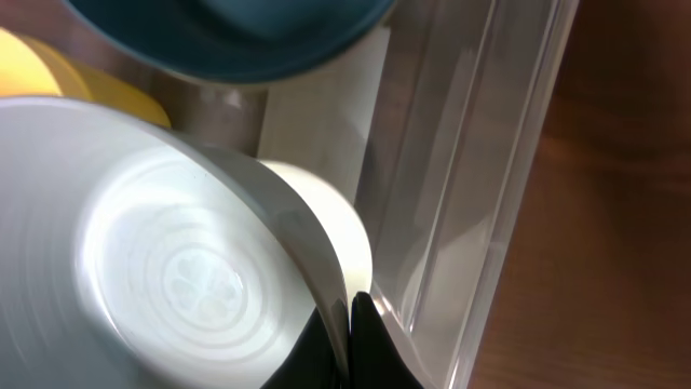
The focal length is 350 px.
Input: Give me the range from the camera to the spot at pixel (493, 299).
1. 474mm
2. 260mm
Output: 2
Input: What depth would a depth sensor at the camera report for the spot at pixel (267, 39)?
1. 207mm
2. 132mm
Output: 1
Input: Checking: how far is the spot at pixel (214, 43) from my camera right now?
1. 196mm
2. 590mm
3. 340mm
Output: 1
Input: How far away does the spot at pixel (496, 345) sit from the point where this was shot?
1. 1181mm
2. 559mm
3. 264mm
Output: 3
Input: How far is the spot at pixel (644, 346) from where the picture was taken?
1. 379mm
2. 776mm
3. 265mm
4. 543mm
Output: 3
